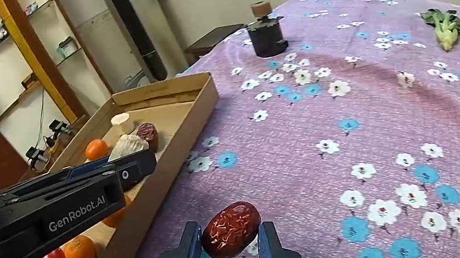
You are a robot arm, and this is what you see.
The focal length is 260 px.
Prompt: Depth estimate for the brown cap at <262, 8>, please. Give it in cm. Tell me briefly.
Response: The brown cap at <262, 8> is at a depth of 37.2 centimetres.

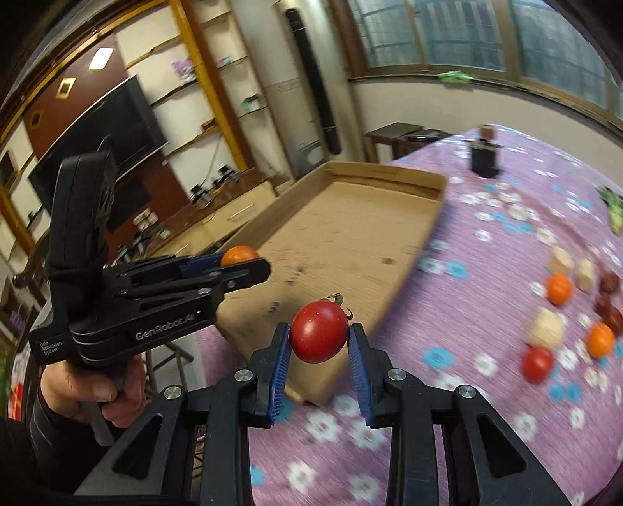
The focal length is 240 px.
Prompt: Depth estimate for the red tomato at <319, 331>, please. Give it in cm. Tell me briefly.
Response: The red tomato at <319, 331> is at a depth of 11.1 centimetres.

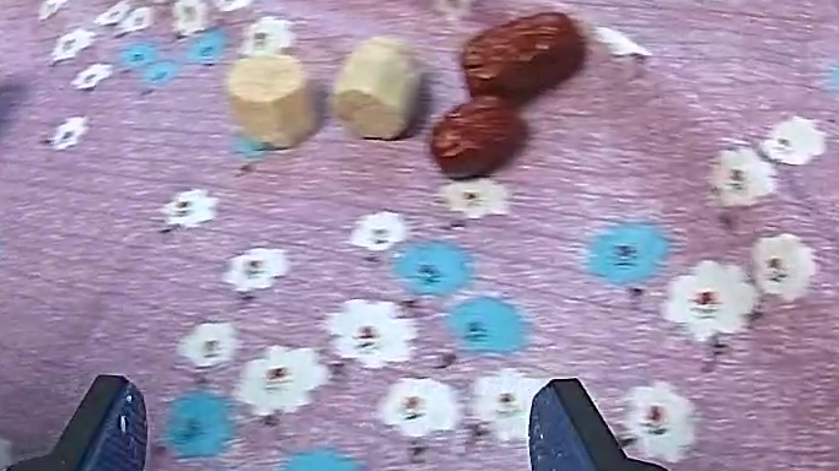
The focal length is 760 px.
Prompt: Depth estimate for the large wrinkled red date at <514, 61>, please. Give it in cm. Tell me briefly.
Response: The large wrinkled red date at <514, 61> is at a depth of 24.2 centimetres.

